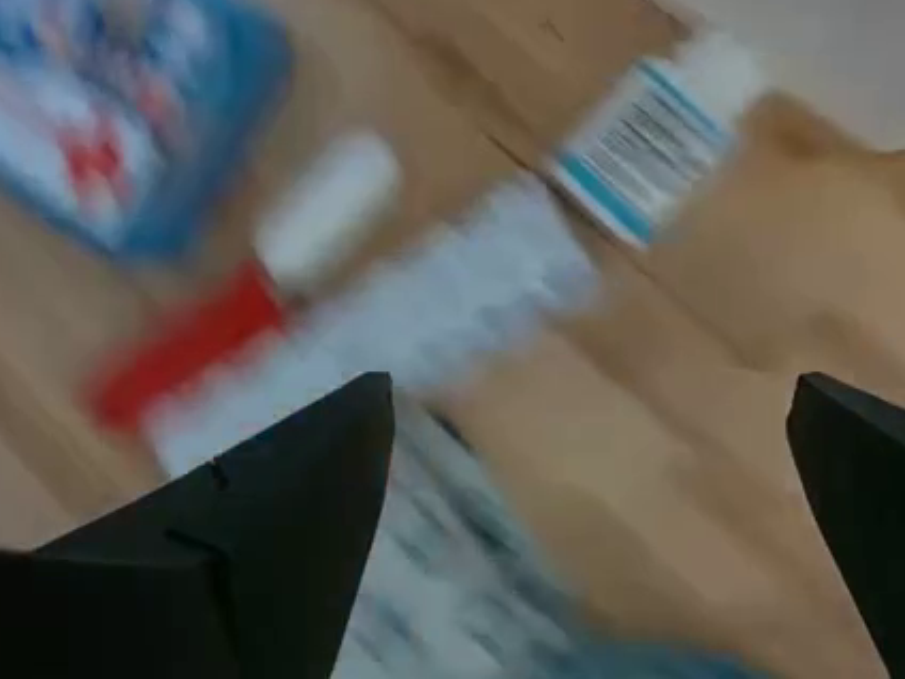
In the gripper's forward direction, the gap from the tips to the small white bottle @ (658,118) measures 21 cm.
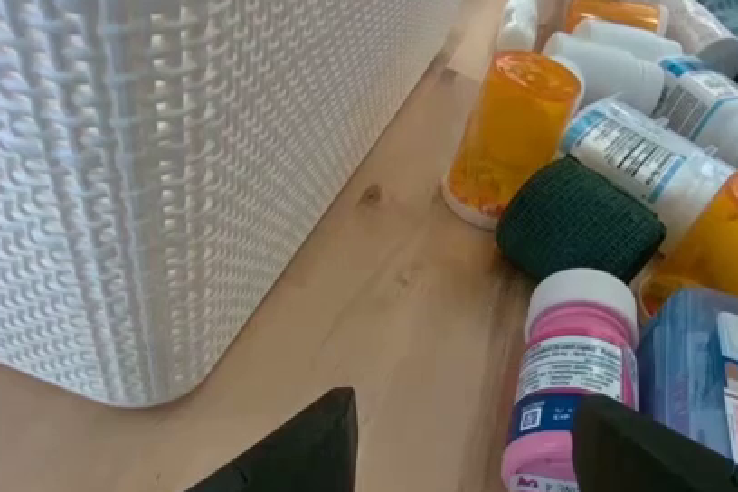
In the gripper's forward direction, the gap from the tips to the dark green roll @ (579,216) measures 13 cm.
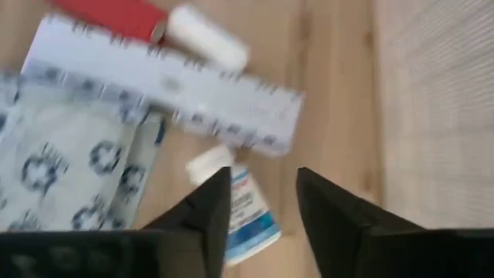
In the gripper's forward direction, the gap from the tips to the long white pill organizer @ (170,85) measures 11 cm.
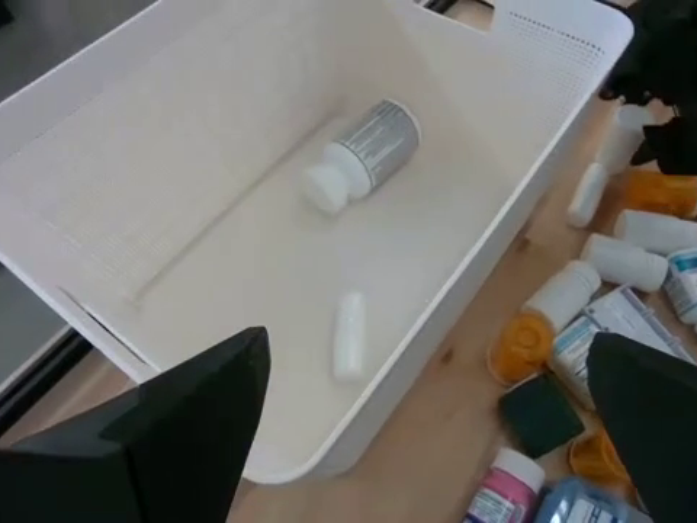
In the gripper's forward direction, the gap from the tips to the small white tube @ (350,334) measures 28 cm.
